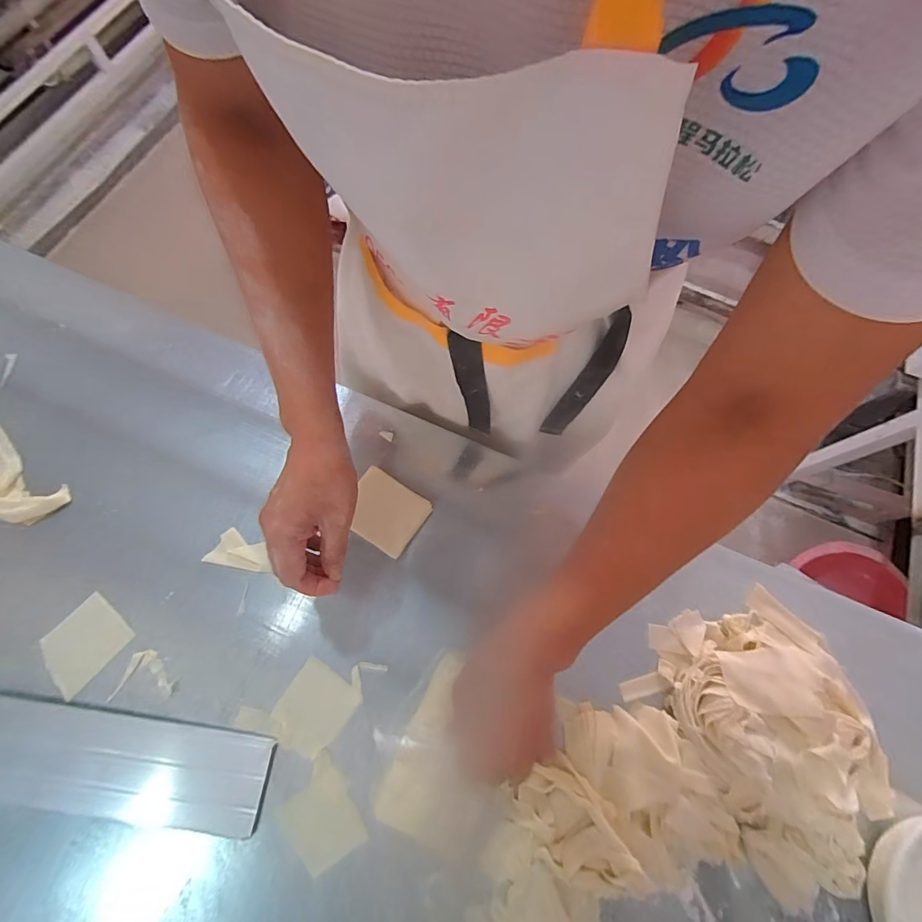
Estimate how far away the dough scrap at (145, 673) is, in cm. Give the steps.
Edge pixels: (113, 689), (174, 689)
Actual size ≈ 6.8 cm
Size in the image = 174 - 113 = 61 px
Focal length ≈ 440 px
Distance = focal length × actual size / size in the image = 440 × 6.8 / 61 = 49.0 cm
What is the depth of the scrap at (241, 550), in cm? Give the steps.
Edge pixels: (202, 557), (271, 570)
Actual size ≈ 8.4 cm
Size in the image = √((271 - 202)² + (570 - 557)²) = 70 px
Distance = focal length × actual size / size in the image = 440 × 8.4 / 70 = 52.8 cm
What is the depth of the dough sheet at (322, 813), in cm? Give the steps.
Edge pixels: (312, 762), (367, 839)
Actual size ≈ 9.7 cm
Size in the image = √((367 - 312)² + (839 - 762)²) = 95 px
Distance = focal length × actual size / size in the image = 440 × 9.7 / 95 = 44.9 cm
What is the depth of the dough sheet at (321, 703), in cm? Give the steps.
Edge pixels: (337, 674), (284, 747)
Actual size ≈ 9.9 cm
Size in the image = √((337 - 284)² + (747 - 674)²) = 90 px
Distance = focal length × actual size / size in the image = 440 × 9.9 / 90 = 48.4 cm
